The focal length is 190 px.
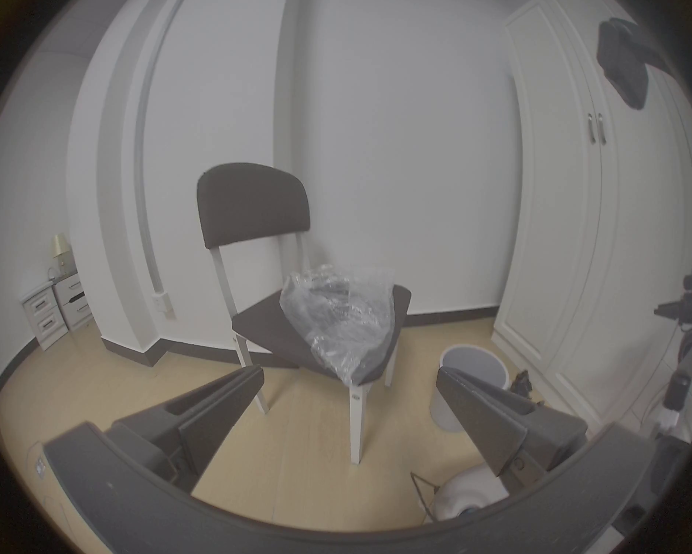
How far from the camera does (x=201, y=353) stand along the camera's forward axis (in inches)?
32.42

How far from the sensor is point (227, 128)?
464 mm

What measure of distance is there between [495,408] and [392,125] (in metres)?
1.014

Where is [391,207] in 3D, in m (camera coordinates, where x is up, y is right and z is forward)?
(0.329, 0.215, 0.860)

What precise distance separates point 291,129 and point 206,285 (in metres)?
0.769

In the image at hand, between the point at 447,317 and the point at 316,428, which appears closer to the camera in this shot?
the point at 316,428

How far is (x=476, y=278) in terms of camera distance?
1011 mm

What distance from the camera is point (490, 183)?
32.21 inches

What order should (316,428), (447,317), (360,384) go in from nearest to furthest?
1. (360,384)
2. (316,428)
3. (447,317)

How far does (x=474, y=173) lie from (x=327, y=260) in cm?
89.9

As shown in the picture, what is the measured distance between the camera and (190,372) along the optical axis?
0.730 m

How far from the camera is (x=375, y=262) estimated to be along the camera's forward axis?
3.114 ft

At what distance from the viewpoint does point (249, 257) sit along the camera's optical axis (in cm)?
62.4

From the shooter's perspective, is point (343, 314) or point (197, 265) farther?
point (197, 265)

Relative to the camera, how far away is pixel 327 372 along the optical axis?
29.1 cm

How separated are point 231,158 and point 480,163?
113.9cm

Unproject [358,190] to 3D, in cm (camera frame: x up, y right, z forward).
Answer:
(39.8, 5.9, 82.7)

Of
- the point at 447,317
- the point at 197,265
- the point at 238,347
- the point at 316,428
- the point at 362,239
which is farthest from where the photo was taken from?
the point at 447,317

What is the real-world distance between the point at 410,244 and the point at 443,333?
55.9 cm

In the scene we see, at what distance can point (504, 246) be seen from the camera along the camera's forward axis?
3.106 feet

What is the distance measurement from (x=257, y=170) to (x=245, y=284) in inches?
15.87

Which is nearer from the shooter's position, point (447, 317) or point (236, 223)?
point (236, 223)

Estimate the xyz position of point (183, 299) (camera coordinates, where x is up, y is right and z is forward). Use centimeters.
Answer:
(-10.3, -74.0, 70.5)
